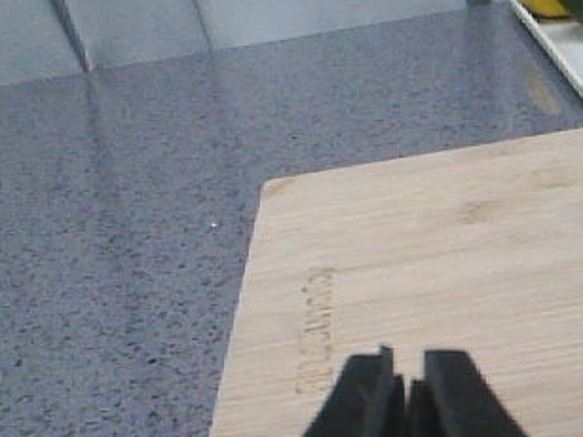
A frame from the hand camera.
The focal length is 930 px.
which nearer the surface at [570, 274] vs the surface at [4, 84] = The surface at [570, 274].
the surface at [133, 394] distance from viewpoint = 290 millimeters.
the surface at [384, 236] depth estimate = 313 millimeters.
distance the surface at [384, 236] to the surface at [443, 225] = 20 millimeters.
closest between the surface at [490, 8] and the surface at [312, 151] = The surface at [312, 151].
the surface at [443, 225] z distance from camera = 313 millimeters.
the surface at [133, 394] ↔ the surface at [490, 8] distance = 449 millimeters.
